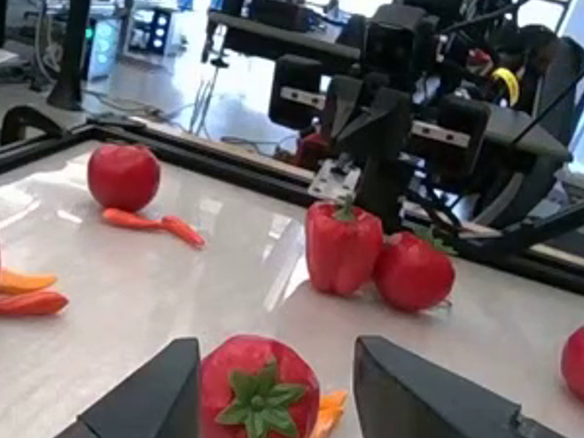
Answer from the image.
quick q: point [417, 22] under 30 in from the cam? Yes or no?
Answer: Yes.
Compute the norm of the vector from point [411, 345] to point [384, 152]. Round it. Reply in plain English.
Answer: Measured in 3D, the distance from point [411, 345] to point [384, 152] is 6 in.
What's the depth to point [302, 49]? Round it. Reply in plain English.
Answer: Point [302, 49] lies at roughly 53 in from the camera.
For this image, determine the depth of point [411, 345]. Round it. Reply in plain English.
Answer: The distance between the lens and point [411, 345] is 20 in.
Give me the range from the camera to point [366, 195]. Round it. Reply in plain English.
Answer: Point [366, 195] is at a depth of 29 in.
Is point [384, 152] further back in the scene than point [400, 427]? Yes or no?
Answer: Yes.
